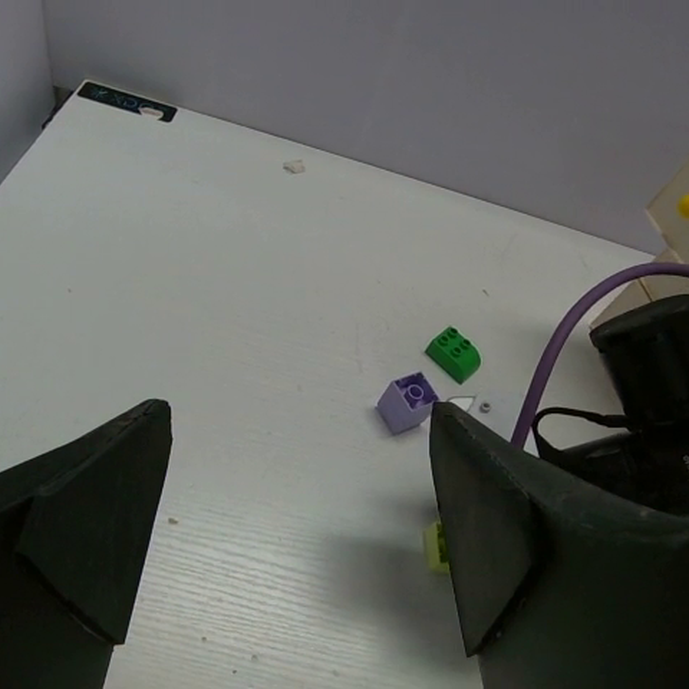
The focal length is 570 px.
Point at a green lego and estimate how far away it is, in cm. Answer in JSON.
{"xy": [452, 348], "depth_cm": 53.1}
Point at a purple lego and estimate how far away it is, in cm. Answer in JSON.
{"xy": [411, 401], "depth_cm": 46.0}
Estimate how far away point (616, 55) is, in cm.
57.2
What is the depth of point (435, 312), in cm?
58.3
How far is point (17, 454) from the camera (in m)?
0.40
